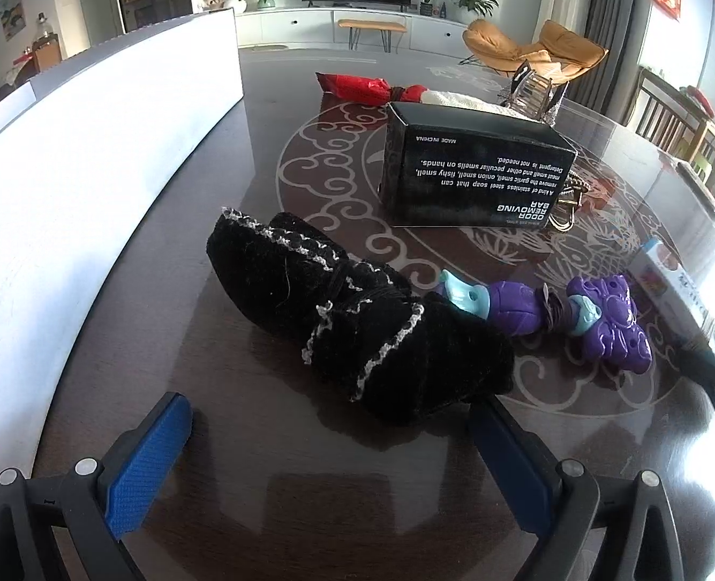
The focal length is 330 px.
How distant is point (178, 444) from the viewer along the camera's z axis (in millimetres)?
90

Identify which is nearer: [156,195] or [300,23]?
[156,195]

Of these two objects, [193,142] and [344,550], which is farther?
[193,142]

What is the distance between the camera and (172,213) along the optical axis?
0.574 ft

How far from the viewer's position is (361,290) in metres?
0.101

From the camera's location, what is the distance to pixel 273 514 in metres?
0.089

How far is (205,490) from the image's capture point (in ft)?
0.300

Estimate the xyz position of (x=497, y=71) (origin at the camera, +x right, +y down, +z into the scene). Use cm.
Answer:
(86.9, -130.6, 151.8)

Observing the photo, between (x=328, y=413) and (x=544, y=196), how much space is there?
0.536ft

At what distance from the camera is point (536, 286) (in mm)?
155

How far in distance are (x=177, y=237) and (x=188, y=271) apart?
30 mm

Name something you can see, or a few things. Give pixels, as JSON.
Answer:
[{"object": "black carton", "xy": [476, 166]}, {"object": "wire rack", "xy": [535, 91]}, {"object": "tall white panel", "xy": [41, 199]}, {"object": "red packet", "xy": [358, 86]}, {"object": "white cloth", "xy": [454, 99]}]

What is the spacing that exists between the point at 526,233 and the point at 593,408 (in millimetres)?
108

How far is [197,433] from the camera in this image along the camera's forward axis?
0.340 ft

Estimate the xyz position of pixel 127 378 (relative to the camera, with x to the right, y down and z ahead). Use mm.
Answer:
(-99, 38, 113)

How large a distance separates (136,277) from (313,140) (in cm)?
15.9

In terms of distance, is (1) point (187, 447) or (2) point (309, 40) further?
(2) point (309, 40)

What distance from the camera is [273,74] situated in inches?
13.56
